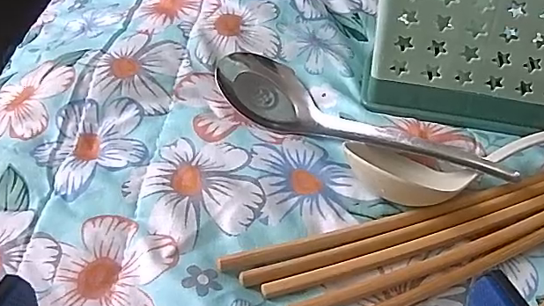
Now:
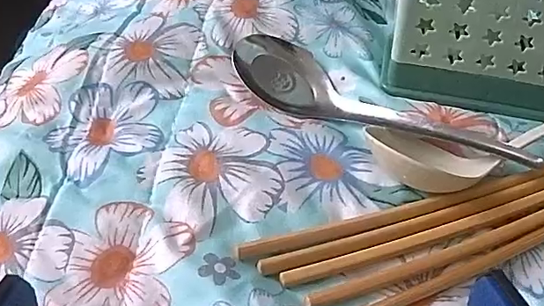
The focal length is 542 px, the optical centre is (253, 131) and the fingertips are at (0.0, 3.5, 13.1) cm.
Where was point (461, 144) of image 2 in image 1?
[439, 159]
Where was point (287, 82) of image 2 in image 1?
[269, 98]
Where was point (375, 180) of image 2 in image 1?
[354, 194]
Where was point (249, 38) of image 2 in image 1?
[232, 55]
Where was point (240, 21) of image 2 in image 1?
[224, 39]
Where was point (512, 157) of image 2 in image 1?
[489, 171]
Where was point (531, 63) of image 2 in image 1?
[508, 79]
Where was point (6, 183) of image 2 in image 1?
out of view
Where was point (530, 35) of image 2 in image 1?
[507, 51]
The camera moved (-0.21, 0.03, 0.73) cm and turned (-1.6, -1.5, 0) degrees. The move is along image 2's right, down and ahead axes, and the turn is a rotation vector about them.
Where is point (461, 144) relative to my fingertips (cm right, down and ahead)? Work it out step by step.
Same point in image 1: (439, 159)
Lens distortion: too large to triangulate
Depth by eye ≈ 25.9 cm
Right of the camera ≈ 10.5 cm
Down from the camera ≈ 0.7 cm
From the fingertips = (right, down, depth) − fingertips = (10.5, 0.7, 25.9) − (0.0, 3.5, 13.1) = (10.5, -2.8, 12.8) cm
Would closing now pinch that exact spot? no
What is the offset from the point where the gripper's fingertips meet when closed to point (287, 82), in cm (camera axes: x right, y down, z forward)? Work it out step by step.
Same point in image 1: (269, 98)
Lens distortion: small
Corrected for the turn = (269, 98) rotated by (1.6, 1.5, 0) degrees = (283, 83)
Parallax in x = 283 − 287 = -4 px, too small to triangulate
Depth by eye ≈ 30.8 cm
Right of the camera = (x − centre x) × depth / focal length = (287 − 253) × 30.8 / 542 = 1.9 cm
Down from the camera = (y − centre y) × depth / focal length = (82 − 131) × 30.8 / 542 = -2.8 cm
From the fingertips = (right, down, depth) − fingertips = (1.9, -2.8, 30.8) − (0.0, 3.5, 13.1) = (1.9, -6.3, 17.7) cm
Would closing now pinch that exact spot? no
